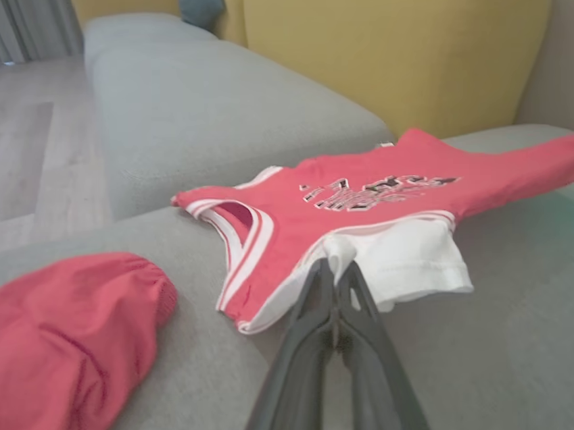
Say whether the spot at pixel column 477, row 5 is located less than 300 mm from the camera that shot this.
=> no
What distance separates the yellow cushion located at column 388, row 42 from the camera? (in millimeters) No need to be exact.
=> about 718 mm
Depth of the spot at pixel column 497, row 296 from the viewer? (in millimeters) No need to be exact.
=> about 252 mm
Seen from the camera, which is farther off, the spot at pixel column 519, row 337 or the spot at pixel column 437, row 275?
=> the spot at pixel column 519, row 337
